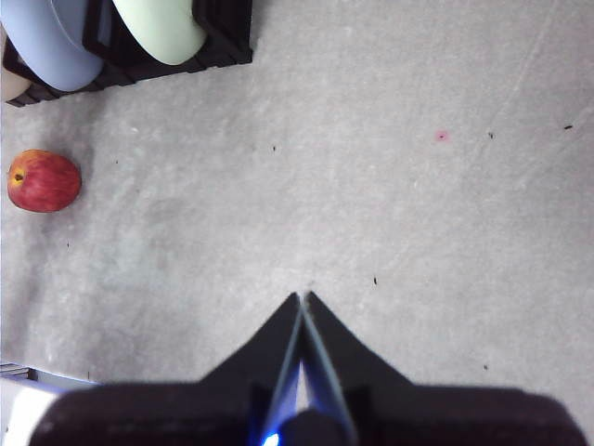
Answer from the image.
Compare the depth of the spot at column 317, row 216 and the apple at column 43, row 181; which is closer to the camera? spot at column 317, row 216
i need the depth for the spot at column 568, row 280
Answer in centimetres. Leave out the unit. 29.9
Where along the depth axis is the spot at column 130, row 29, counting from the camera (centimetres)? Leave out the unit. 33.7
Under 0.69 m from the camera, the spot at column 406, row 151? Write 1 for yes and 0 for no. 1
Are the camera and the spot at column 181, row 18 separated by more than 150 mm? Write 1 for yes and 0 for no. 1
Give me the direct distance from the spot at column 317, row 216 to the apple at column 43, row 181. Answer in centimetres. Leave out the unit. 32.4
